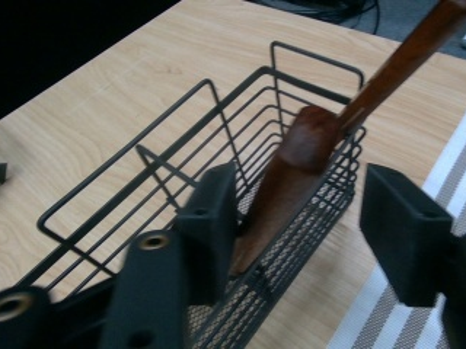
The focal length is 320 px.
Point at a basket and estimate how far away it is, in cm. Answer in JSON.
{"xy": [102, 214], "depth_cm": 16.3}
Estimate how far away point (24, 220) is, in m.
0.328
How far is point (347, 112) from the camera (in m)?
0.156
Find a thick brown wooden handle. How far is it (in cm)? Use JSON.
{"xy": [418, 48], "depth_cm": 11.2}
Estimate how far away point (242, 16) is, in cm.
51.1
